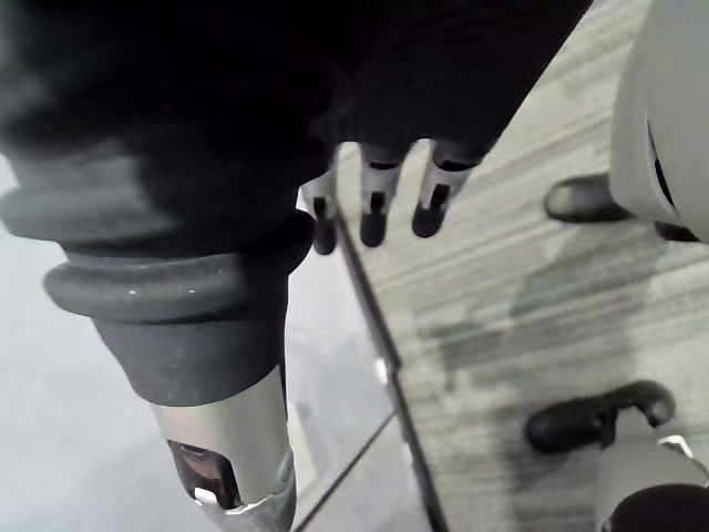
Say which is nearer to the lens: the surface at (649, 494) or the surface at (620, 272). Use a full sentence. Answer: Checking the surface at (649, 494) against the surface at (620, 272), the one with less depth is the surface at (649, 494).
distance camera the surface at (310, 483)
Use a full sentence. Answer: The z-distance from the camera to the surface at (310, 483) is 0.353 meters.
How far is the surface at (81, 438) from me, looking through this camera? Use a full sentence. Answer: The surface at (81, 438) is at a depth of 0.207 meters.
Taking 0.03 meters as the threshold, is the surface at (178, 392) beyond it from the camera? Answer: Yes
